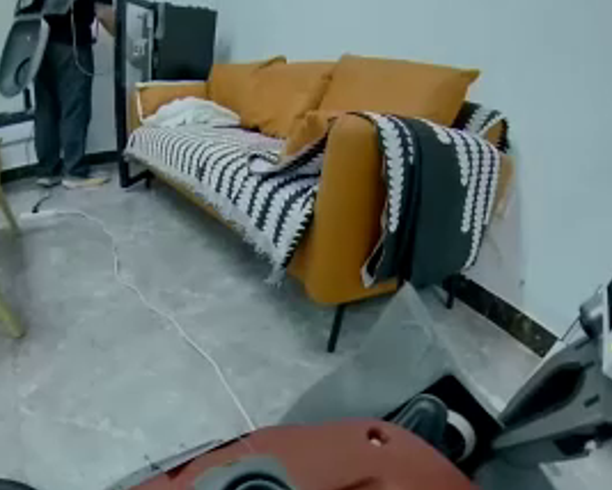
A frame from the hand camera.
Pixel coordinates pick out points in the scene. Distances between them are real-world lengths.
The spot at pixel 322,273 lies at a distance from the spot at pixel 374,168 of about 0.244 m.
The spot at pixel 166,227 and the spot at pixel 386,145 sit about 1.120 m from each other.
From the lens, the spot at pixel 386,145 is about 0.660 m away.
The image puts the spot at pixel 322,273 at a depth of 0.770 m.
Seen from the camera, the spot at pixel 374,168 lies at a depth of 0.676 m.
